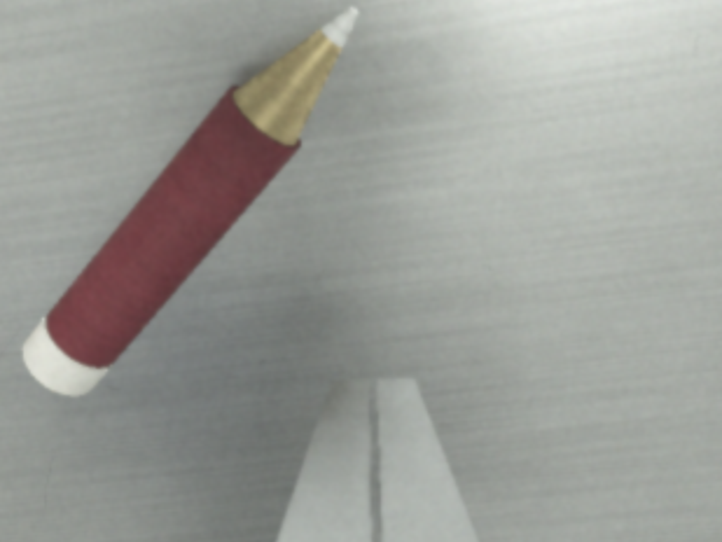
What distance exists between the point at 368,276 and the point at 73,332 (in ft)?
0.197

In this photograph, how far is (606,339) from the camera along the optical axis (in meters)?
0.194

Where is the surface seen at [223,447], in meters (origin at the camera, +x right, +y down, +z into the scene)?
(-0.032, 0.041, 0.211)

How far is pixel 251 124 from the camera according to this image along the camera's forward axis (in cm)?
15.9

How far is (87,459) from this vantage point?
21.4 cm

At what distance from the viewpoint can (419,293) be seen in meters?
0.191

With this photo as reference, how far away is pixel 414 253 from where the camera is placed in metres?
0.187

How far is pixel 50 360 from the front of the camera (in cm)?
18.3

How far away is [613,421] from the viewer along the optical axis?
20.3 cm

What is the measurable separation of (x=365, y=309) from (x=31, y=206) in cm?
7.2

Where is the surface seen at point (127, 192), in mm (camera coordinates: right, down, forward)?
(-47, -16, 184)

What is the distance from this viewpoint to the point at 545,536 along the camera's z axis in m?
0.218
